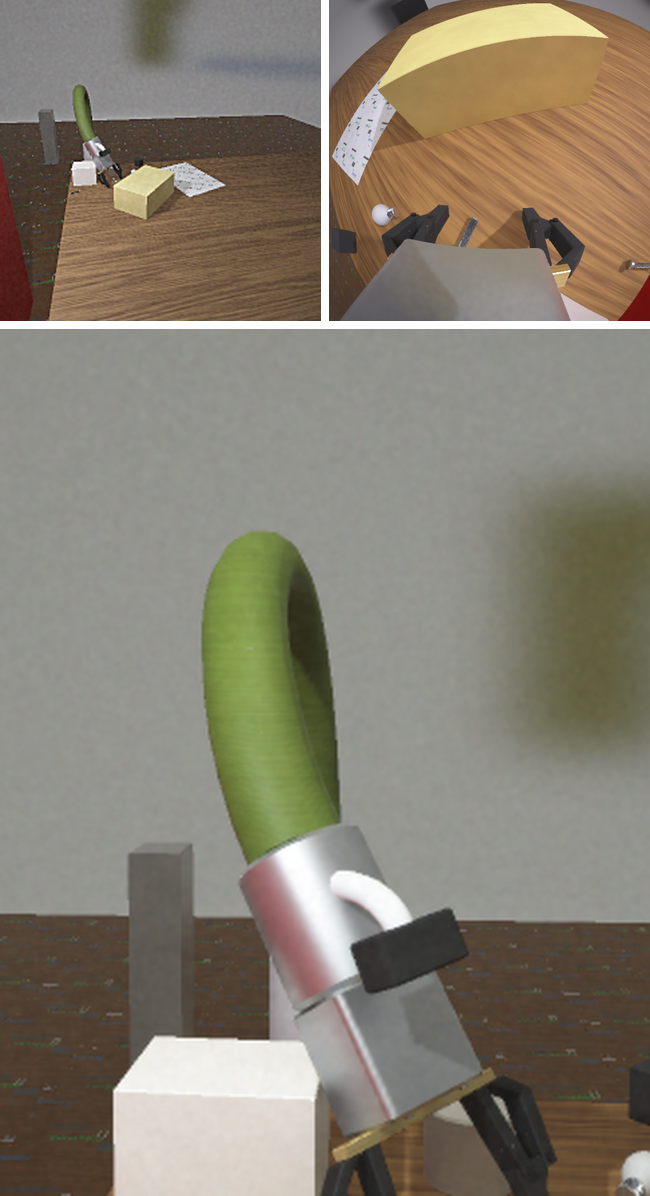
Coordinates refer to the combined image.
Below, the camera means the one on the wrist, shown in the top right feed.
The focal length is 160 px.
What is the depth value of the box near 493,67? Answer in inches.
About 5 in.
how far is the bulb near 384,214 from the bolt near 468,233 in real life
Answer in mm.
About 103 mm.
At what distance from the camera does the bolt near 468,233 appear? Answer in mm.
About 134 mm.
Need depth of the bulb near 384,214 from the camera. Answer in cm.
About 15 cm.
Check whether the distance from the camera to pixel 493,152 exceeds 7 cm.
Yes.
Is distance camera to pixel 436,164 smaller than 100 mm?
No.
